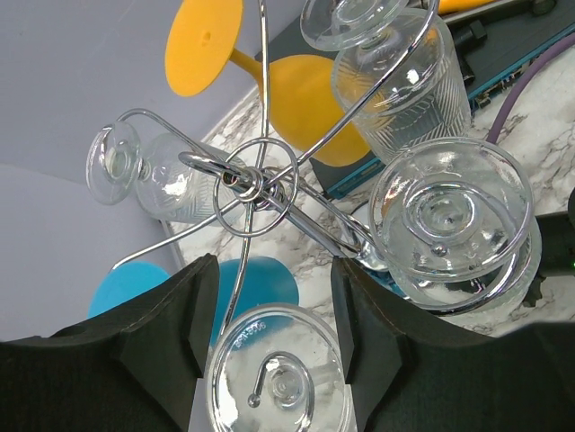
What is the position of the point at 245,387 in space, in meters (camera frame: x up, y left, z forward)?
(-0.076, 0.020, 0.160)

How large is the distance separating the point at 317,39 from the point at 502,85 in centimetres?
35.2

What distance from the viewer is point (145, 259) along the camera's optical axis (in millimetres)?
661

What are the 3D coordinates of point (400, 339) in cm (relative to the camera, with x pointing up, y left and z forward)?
(-2.2, -2.0, 6.5)

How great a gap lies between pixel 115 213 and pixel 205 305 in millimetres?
626

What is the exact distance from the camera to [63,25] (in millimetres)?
440

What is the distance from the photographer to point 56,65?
0.472 meters

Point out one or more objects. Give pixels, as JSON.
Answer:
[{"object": "clear wine glass", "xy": [279, 379]}, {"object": "blue glass", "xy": [256, 283]}, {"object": "chrome wine glass rack", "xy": [256, 184]}]

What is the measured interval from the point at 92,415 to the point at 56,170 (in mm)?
668

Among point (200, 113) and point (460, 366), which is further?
point (200, 113)

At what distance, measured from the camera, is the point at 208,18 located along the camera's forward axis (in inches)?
8.27

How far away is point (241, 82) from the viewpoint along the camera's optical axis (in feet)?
2.075

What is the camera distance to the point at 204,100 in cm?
63.0

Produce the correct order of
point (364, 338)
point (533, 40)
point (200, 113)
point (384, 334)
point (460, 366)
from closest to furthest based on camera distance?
1. point (460, 366)
2. point (384, 334)
3. point (364, 338)
4. point (533, 40)
5. point (200, 113)

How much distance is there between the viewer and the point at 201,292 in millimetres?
123

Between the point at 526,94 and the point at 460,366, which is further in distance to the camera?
the point at 526,94

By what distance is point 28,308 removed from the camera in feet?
1.457

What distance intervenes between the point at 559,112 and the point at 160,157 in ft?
1.438
